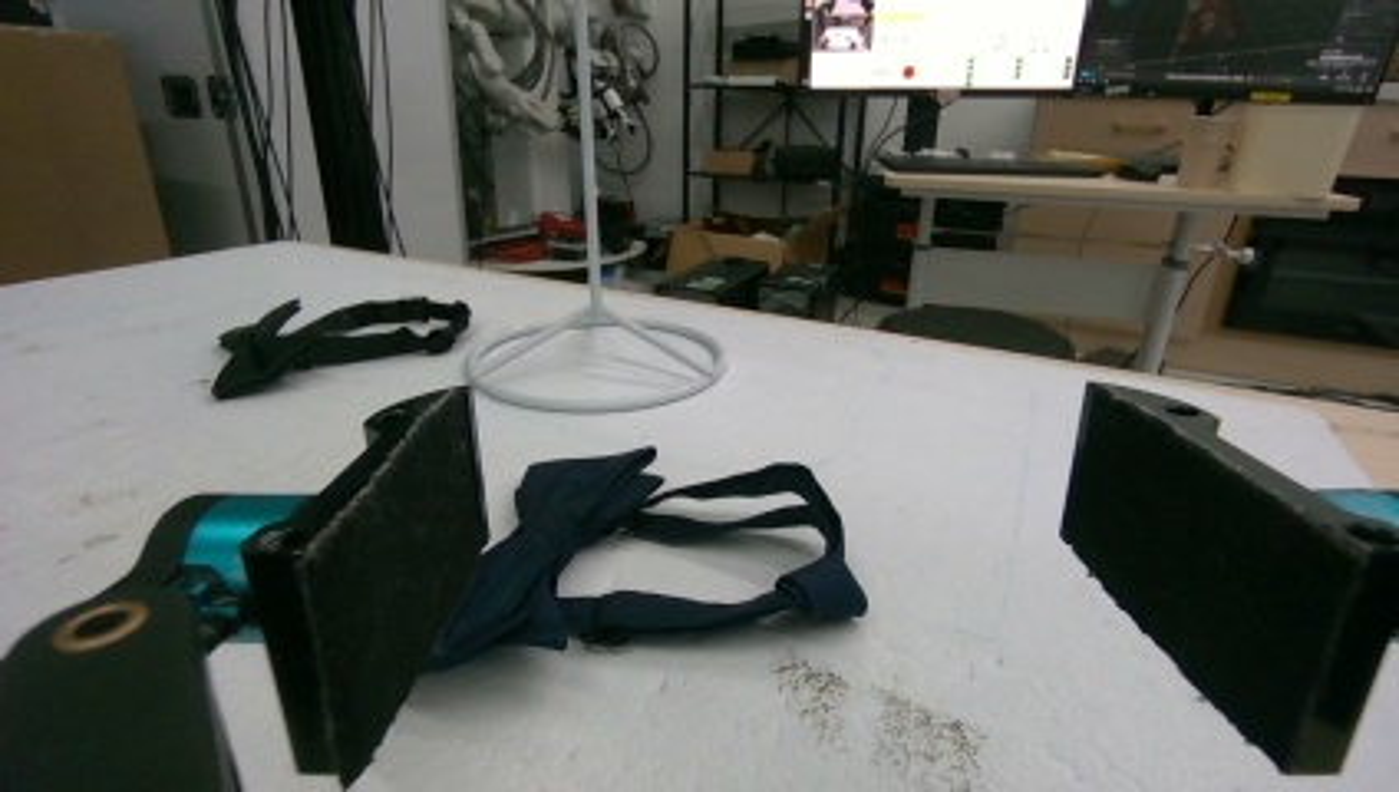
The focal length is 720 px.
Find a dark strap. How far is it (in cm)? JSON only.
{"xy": [268, 354], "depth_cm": 34.4}
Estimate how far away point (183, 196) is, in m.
2.140
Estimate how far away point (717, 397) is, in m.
0.344
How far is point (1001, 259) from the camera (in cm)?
174.9
